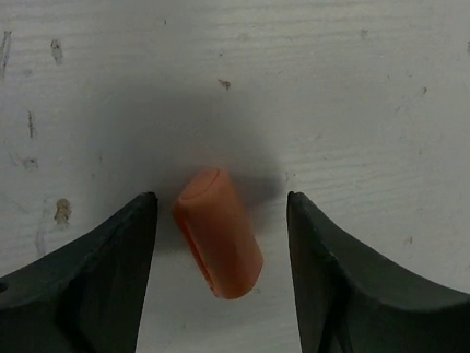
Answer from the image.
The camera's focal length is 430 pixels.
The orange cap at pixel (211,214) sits 14 millimeters from the gripper's fingertips.
